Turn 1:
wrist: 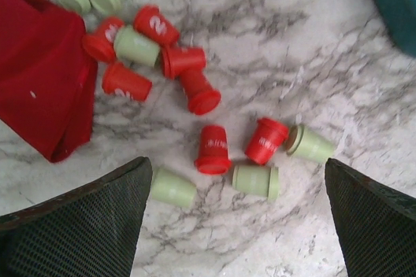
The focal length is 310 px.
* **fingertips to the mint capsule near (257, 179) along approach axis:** 0.064 metres.
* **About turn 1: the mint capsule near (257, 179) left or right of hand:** Right.
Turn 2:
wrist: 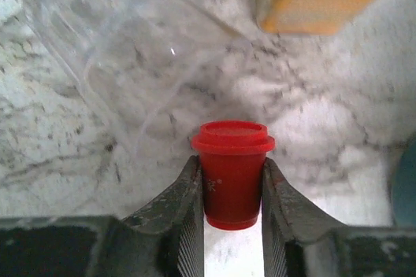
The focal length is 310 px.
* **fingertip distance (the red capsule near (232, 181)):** 0.028 metres.
